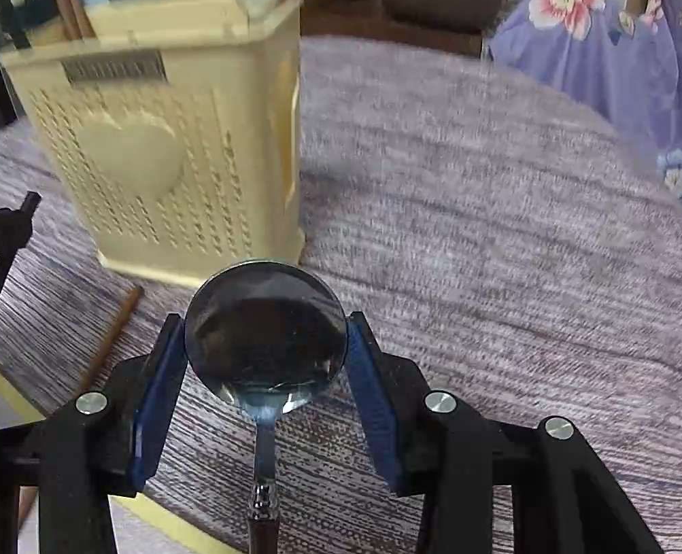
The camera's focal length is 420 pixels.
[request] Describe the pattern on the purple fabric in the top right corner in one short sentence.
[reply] It has a floral pattern with pink and white flowers.
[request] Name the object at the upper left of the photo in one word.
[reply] Basket
[request] How far is the counter seen at x=501, y=254 from where the picture was taken? Roughly is fine. Spell it out.
[reply] Two hundred sixty-four millimetres.
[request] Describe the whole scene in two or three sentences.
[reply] A black gripper with blue pads holds a shiny metal spoon over a table with a streaky grey, wood-like surface. A cream plastic basket with a heart shape on its side stands at the upper left, with a thin brown stick lying near it. Purple flowered fabric is visible in the background at the top right.
